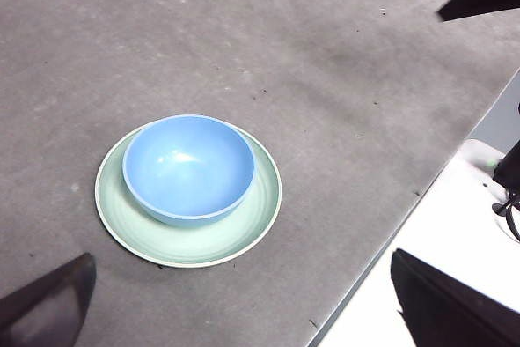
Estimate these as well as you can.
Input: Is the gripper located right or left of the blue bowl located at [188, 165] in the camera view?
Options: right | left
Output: right
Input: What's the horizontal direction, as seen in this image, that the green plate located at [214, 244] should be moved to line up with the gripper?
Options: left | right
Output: right
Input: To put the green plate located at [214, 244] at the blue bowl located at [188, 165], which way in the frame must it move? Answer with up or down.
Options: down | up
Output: up
